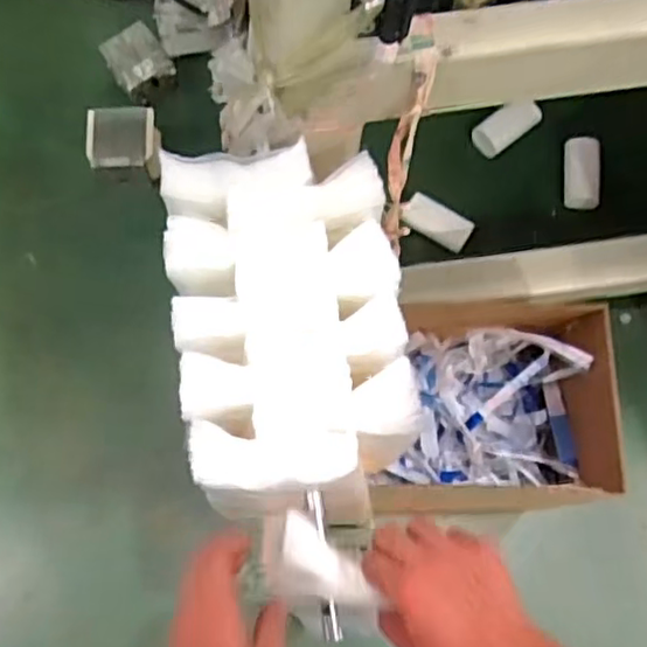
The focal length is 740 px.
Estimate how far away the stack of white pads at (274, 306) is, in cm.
56.9
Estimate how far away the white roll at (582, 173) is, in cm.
147.3
